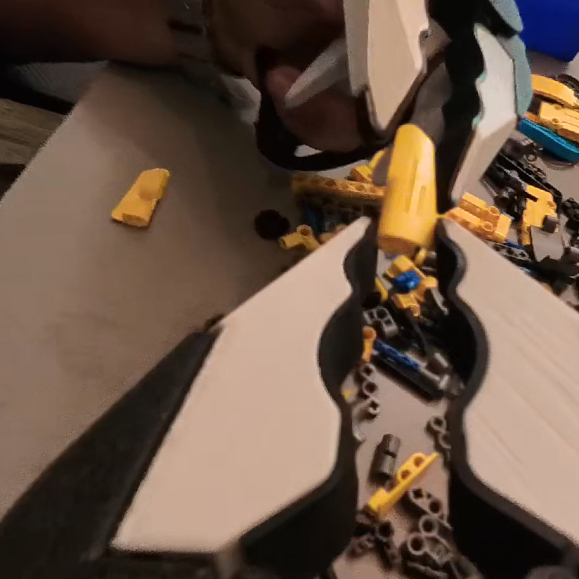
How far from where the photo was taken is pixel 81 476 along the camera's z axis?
0.080 meters

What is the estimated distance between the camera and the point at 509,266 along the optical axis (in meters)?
0.106

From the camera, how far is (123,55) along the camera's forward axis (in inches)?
13.19

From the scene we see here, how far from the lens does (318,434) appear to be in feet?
0.257

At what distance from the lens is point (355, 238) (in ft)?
0.397

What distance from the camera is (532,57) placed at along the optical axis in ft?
1.535

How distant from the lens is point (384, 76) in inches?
5.65

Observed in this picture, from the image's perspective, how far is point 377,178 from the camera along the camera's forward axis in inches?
8.48

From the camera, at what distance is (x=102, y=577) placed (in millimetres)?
67
